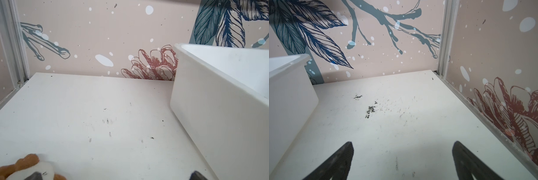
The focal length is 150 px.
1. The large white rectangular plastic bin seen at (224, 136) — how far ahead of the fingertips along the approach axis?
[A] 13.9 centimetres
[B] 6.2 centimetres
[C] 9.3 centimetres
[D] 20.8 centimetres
[C]
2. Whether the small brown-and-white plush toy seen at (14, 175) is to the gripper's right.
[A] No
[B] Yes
[A]
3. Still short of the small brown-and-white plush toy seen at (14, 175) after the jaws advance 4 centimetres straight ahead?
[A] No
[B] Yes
[B]
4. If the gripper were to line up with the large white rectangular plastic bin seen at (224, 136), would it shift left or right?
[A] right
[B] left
[A]
